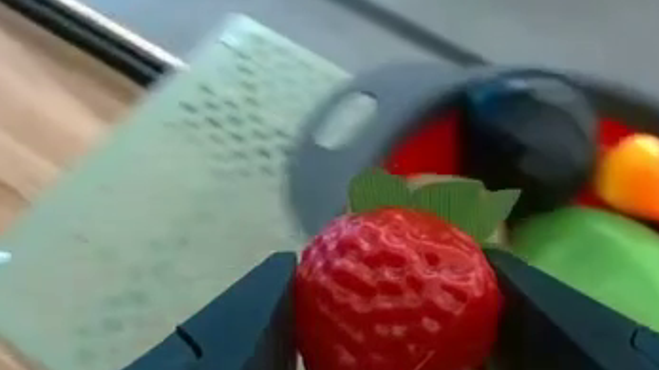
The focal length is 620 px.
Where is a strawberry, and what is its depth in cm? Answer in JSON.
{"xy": [397, 295], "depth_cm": 9.0}
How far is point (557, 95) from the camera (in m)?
0.234
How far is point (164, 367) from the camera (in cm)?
6.7
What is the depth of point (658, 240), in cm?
23.1
